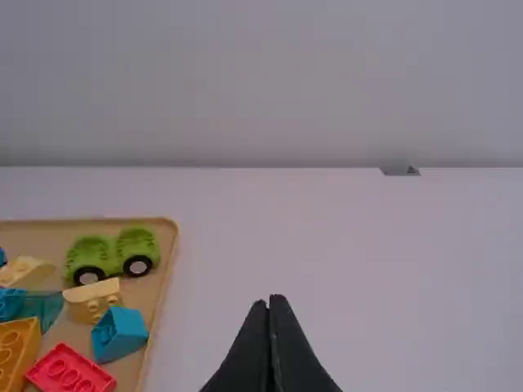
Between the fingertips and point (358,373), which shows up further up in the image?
In the image, the fingertips appear further up.
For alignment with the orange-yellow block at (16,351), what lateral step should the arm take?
My estimate is 0.201m left.
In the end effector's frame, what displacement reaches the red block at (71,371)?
Using the gripper's own axes, the move from the fingertips to the red block at (71,371) is 0.153m left, 0.156m down and 0.091m forward.
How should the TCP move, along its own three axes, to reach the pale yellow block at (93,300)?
In the gripper's frame, the offset from the fingertips to the pale yellow block at (93,300) is 0.157m left, 0.132m down and 0.144m forward.
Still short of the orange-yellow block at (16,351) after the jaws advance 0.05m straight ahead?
Yep
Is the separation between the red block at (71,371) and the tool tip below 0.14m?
Nope
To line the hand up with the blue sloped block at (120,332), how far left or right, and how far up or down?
Just 0.121m left and 0.139m down.
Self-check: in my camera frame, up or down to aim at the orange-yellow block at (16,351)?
It has to go down to point at the orange-yellow block at (16,351).
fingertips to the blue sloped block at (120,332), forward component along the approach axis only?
Roughly 0.113m.
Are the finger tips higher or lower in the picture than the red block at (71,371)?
The finger tips are higher in the picture.
